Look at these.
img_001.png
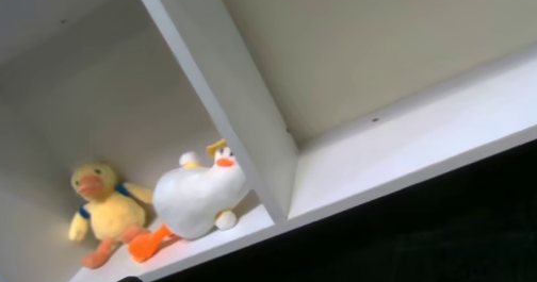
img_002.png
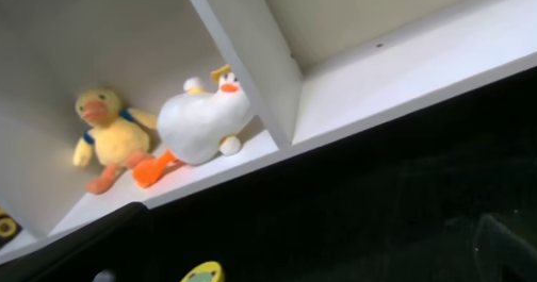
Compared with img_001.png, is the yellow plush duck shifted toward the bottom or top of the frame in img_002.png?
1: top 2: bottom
1
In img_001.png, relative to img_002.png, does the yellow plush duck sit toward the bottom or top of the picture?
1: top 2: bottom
2
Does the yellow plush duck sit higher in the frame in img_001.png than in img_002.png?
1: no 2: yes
1
